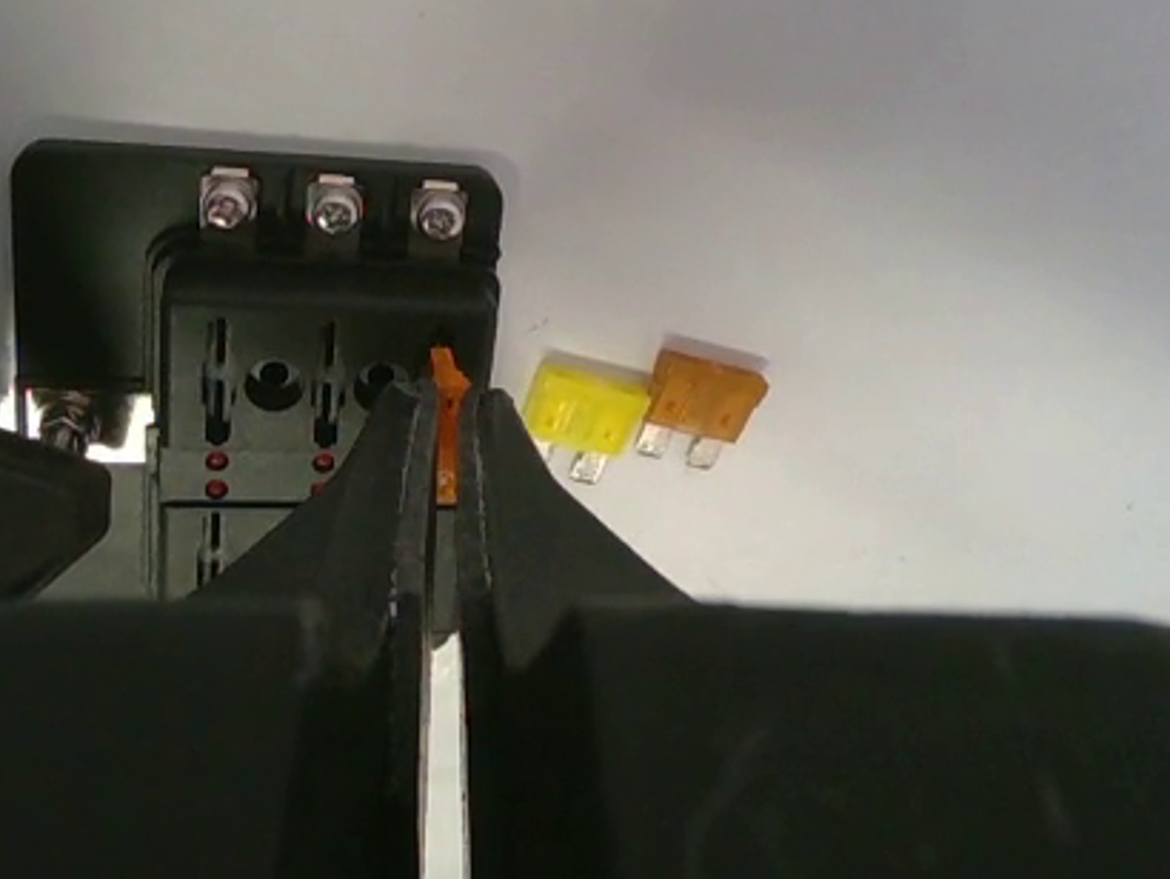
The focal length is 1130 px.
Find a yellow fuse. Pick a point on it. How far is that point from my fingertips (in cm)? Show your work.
Where the fingertips would meet: at (424, 412), depth ≈ 14.9 cm
Yellow fuse: at (583, 409), depth ≈ 18.4 cm
Forward = object depth - fingertip depth = 18.4 - 14.9 = 3.5 cm
Right of the fingertips ≈ 2.5 cm
Down from the fingertips ≈ 0.4 cm
Straight-line distance = sqrt(forward^2 + right^2 + down^2) = sqrt(3.5^2 + 2.5^2 + 0.4^2) = 4.3 cm
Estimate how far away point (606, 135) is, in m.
0.171
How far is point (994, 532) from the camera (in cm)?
21.0
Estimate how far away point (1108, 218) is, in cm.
18.8
